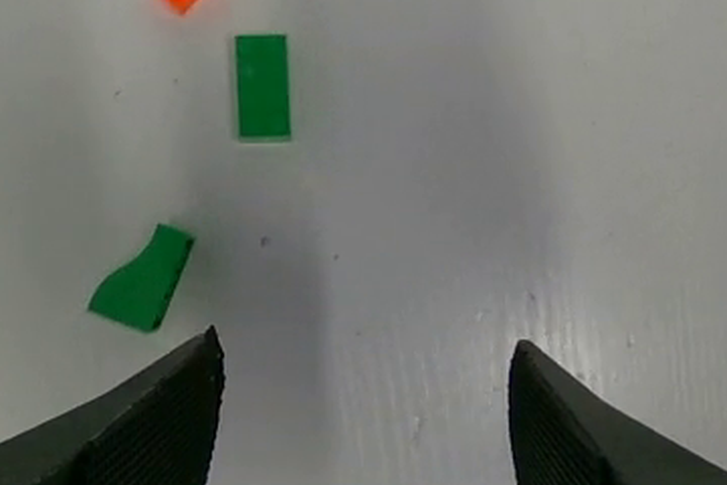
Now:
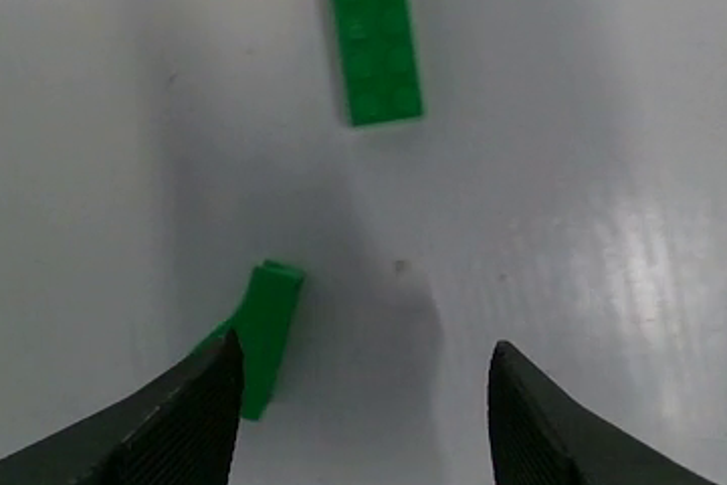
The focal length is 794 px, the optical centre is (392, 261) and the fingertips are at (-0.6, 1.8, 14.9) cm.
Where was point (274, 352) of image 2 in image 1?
[166, 289]
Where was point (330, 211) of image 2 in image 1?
[217, 197]
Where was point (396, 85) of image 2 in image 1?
[272, 115]
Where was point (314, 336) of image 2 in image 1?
[196, 284]
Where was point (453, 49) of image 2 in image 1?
[317, 95]
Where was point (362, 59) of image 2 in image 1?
[250, 95]
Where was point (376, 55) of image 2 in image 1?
[260, 93]
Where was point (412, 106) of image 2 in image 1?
[283, 130]
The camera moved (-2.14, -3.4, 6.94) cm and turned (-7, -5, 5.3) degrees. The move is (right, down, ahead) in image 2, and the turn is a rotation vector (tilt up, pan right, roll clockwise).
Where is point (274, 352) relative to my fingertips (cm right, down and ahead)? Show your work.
Match in image 1: (166, 289)
Lens distortion: small
Without the rotation = (166, 289) rotated by (7, 5, -5.3) degrees = (238, 210)
Disparity in y = 210 - 352 = -142 px
Pixels from centre = 210 - 261 = -51 px
Depth = (focal length * move down - pixels from centre * move ahead) / disparity = (794 * (-3.4) - (-51) * 6.94) / (-142) = (-2699.6 - (-353.94)) / (-142) = -2345.66 / (-142) = 16.5 cm
Right of the camera = (x - centre x) * depth / focal length = (274 - 392) * 16.5 / 794 = -2.5 cm
Down from the camera = (y - centre y) * depth / focal length = (352 - 261) * 16.5 / 794 = 1.9 cm
Offset = (right, down, depth) - fingertips = (-2.5, 1.9, 16.5) - (-0.6, 1.8, 14.9) = (-1.9, 0.1, 1.6) cm
Would the fingertips close on that exact spot? maybe
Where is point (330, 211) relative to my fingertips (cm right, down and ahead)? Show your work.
Match in image 1: (217, 197)
Lens distortion: small
Without the rotation = (217, 197) rotated by (7, 5, -5.3) degrees = (277, 113)
Disparity in y = 113 - 211 = -98 px
Pixels from centre = 113 - 261 = -148 px
Depth = (focal length * move down - pixels from centre * move ahead) / disparity = (794 * (-3.4) - (-148) * 6.94) / (-98) = (-2699.6 - (-1027.12)) / (-98) = -1672.48 / (-98) = 17.1 cm
Right of the camera = (x - centre x) * depth / focal length = (330 - 392) * 17.1 / 794 = -1.3 cm
Down from the camera = (y - centre y) * depth / focal length = (211 - 261) * 17.1 / 794 = -1.1 cm
Offset = (right, down, depth) - fingertips = (-1.3, -1.1, 17.1) - (-0.6, 1.8, 14.9) = (-0.7, -2.9, 2.2) cm
Would the fingertips close on that exact spot? no
